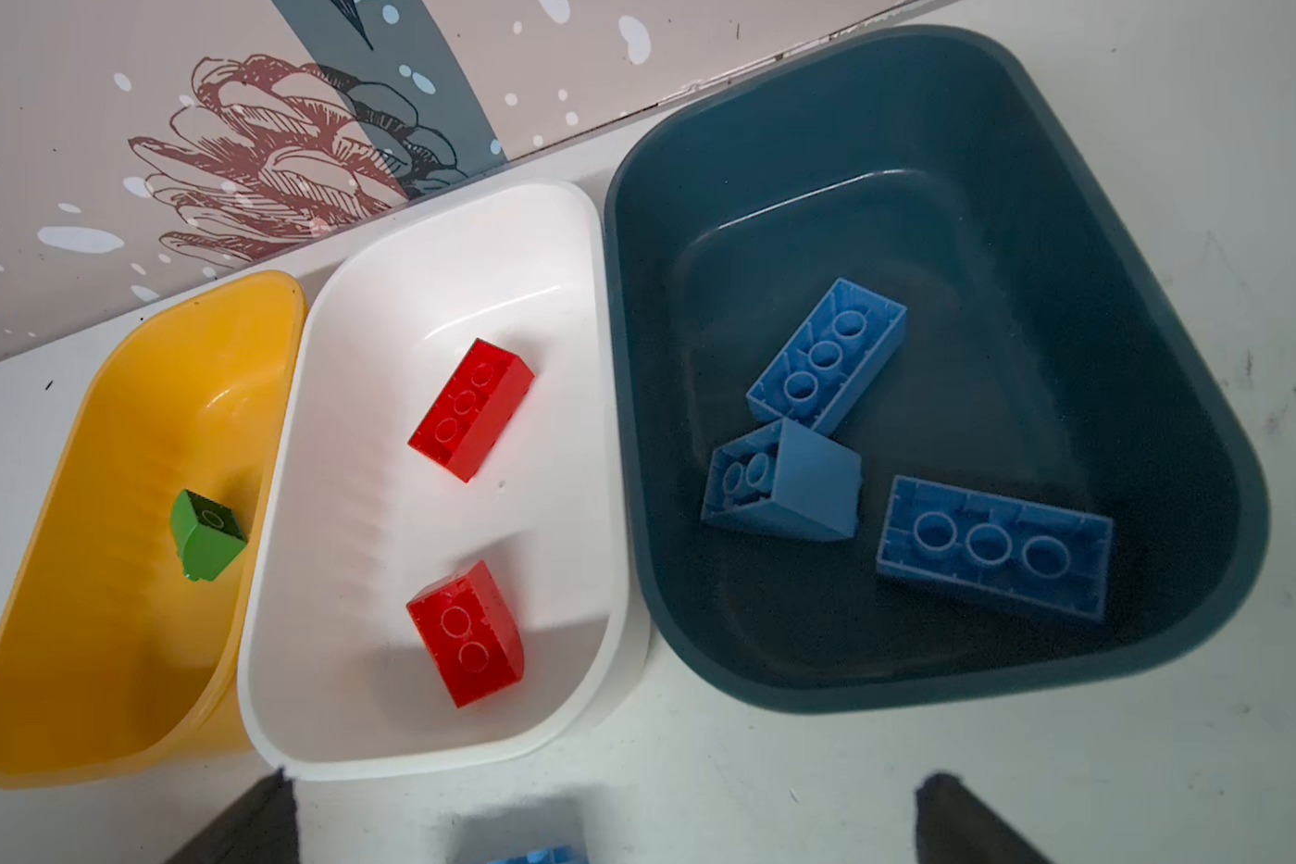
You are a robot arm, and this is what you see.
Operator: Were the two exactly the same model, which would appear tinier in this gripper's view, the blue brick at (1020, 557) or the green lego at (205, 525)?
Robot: the green lego
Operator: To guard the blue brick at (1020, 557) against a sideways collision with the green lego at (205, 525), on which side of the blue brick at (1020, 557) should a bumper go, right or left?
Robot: left
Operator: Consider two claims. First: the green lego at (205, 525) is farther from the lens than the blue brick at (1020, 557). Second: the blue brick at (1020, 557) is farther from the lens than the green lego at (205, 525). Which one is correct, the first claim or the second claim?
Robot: the first claim
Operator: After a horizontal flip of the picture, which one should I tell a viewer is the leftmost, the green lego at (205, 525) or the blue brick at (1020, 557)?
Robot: the blue brick
